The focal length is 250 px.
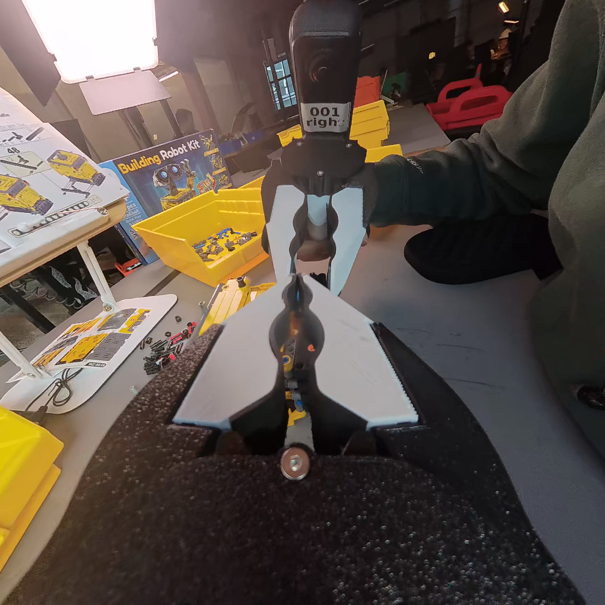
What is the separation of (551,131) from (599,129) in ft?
0.317

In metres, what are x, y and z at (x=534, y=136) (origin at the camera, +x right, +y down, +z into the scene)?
(0.238, -0.170, 0.260)

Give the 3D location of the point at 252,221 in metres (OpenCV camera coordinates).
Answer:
(-0.115, -0.187, 0.586)

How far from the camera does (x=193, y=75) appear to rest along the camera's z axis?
3636mm

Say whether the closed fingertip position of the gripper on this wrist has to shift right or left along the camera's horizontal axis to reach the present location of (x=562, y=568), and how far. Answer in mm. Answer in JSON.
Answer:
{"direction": "right", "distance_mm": 128}

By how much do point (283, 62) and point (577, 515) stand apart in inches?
228.53

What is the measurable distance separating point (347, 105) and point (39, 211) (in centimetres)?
37.6

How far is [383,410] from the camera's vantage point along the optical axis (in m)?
0.067

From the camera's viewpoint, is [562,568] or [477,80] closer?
[562,568]

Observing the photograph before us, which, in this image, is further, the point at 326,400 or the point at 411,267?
the point at 411,267

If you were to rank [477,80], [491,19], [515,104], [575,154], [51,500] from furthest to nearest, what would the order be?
[491,19] → [477,80] → [515,104] → [51,500] → [575,154]

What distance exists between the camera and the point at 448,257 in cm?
31.3

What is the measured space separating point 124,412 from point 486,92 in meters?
1.309

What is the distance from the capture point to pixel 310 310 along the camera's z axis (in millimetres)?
104

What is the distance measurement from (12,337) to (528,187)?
10.640ft

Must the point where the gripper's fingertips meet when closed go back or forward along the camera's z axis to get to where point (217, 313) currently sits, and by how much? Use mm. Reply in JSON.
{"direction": "forward", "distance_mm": 54}

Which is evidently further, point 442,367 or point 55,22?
point 55,22

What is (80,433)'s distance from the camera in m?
0.269

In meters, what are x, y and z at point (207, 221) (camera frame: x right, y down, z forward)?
(-0.244, -0.209, 0.651)

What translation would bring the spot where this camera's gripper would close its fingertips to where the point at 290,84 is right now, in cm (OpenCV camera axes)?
(-21.7, -378.5, 426.7)

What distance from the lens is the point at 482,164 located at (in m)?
0.311

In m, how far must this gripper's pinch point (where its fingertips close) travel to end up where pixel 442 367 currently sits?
0.160

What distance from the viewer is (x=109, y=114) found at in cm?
298.8

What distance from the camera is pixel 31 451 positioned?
20.4cm

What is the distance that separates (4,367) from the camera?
418mm

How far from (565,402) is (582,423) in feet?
0.054

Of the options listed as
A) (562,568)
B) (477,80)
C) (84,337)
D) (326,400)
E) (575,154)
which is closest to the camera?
(326,400)
